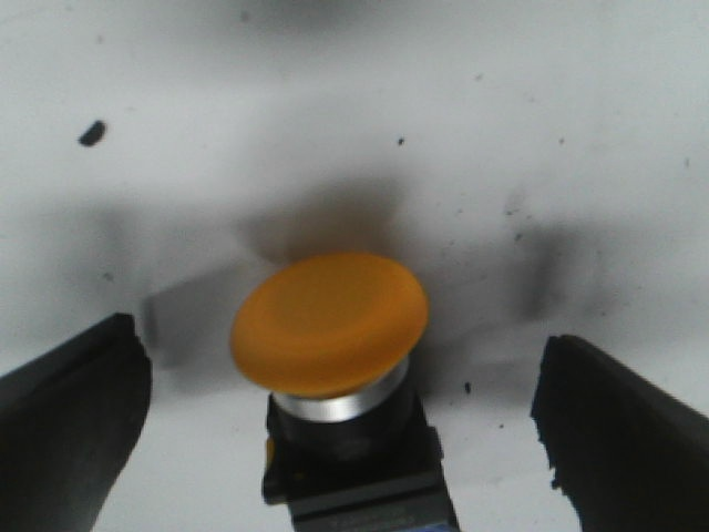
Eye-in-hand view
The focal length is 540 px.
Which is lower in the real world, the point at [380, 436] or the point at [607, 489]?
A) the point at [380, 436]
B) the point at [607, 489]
A) the point at [380, 436]
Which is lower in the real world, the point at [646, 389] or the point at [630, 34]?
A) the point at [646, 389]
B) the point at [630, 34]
B) the point at [630, 34]
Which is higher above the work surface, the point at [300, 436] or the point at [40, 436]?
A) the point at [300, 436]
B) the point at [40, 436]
B) the point at [40, 436]
